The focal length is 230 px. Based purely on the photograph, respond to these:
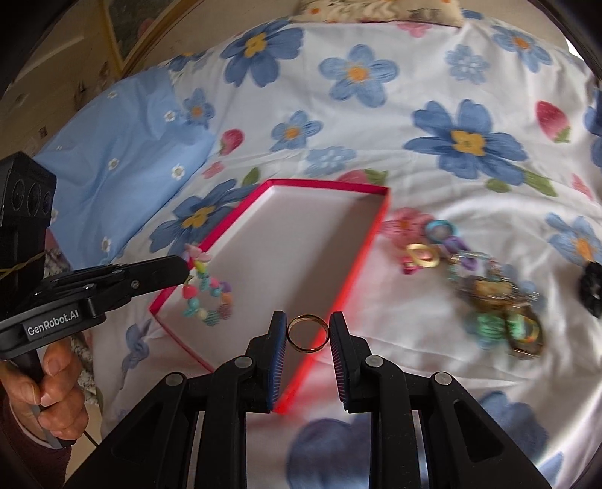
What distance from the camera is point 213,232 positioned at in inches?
12.31

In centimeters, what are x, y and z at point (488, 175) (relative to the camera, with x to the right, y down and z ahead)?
(31.8, -14.2, 28.9)

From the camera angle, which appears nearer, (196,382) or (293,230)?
(196,382)

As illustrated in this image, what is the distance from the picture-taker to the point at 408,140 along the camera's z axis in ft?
1.346

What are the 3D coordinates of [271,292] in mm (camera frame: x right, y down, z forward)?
(-37, 37, 248)

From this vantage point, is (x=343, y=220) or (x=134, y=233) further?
(x=134, y=233)

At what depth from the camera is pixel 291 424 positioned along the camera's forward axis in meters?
0.146

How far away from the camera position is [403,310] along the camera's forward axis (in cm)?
19.5

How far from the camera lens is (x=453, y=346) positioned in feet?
0.506

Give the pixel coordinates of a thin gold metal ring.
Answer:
(307, 333)

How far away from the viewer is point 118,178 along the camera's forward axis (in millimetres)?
520

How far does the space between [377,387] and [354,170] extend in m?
0.393

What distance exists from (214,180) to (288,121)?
0.253 m

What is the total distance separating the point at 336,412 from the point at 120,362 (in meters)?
0.318

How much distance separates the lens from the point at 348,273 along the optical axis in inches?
9.35

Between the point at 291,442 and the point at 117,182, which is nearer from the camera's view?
the point at 291,442

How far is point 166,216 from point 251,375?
1.874 ft

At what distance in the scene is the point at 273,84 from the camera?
1.557 ft

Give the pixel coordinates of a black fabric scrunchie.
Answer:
[593, 290]
